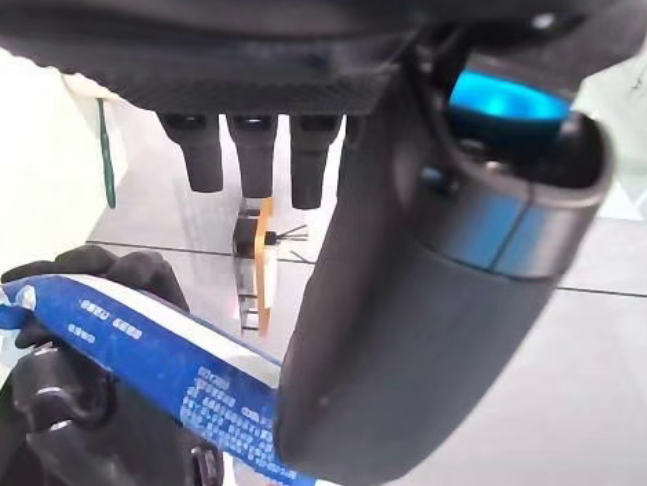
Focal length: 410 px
Need depth of pixel [72, 234] from the camera. No need to be exact. Answer: approx. 0.55 m
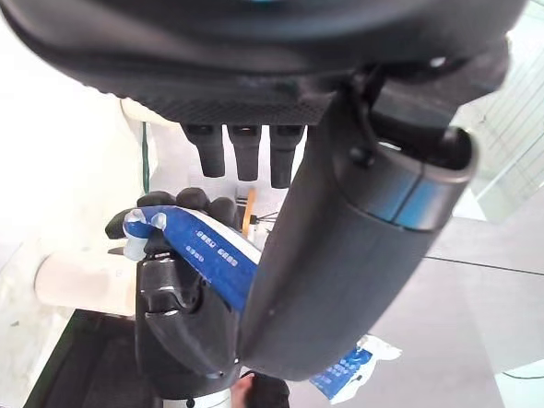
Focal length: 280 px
Need depth of pixel [58, 108] from the camera. No need to be exact. Answer: approx. 0.37 m
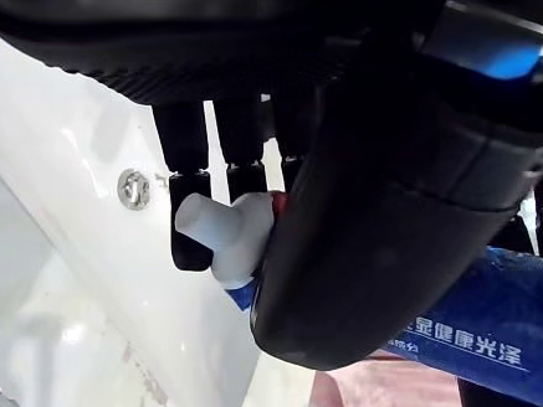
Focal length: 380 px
Need depth of pixel [37, 237] from the camera. No need to be exact. Answer: approx. 0.27 m
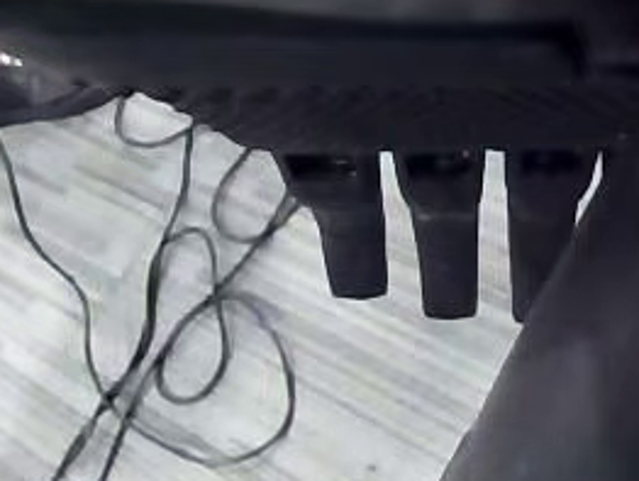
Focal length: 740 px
Need depth of pixel [610, 274] from the camera. No need to be exact. Answer: approx. 0.06 m
